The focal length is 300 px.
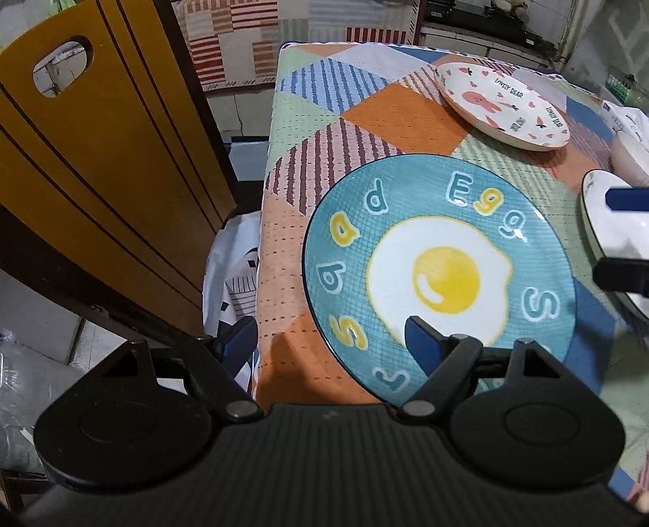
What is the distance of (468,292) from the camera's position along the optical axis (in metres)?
0.193

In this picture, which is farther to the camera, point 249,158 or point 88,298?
point 249,158

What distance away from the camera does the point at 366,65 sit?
0.384m

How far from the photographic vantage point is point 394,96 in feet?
1.103

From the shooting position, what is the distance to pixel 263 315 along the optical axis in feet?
0.646

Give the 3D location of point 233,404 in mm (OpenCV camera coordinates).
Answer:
(-22, 36, 62)

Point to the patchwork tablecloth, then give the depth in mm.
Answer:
[390, 126], 300 mm

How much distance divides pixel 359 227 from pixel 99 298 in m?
0.245

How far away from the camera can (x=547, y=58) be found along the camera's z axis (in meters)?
0.957

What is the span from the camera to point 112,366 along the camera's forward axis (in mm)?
69

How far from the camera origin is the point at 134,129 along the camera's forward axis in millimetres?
300

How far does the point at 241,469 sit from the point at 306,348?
0.139 meters

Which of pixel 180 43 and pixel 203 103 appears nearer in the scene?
pixel 180 43

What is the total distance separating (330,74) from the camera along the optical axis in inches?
14.37

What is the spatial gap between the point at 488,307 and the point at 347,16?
1183mm

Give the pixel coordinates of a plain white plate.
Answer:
(609,227)

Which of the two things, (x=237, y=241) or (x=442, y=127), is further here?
(x=237, y=241)

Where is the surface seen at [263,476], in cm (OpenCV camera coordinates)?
(-1.1, 3.9, 4.1)

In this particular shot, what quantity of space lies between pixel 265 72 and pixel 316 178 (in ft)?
3.653
